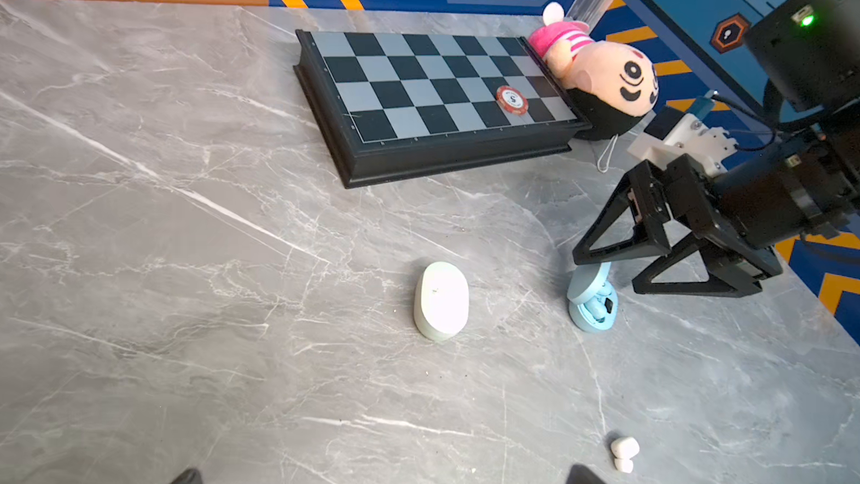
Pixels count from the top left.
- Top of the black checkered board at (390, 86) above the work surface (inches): 1.5
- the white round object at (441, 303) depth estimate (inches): 11.2
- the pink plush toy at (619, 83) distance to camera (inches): 16.5
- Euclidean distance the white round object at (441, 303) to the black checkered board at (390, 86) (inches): 8.6
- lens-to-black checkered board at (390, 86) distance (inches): 14.5
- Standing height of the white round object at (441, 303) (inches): 1.0
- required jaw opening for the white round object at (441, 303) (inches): 1.8
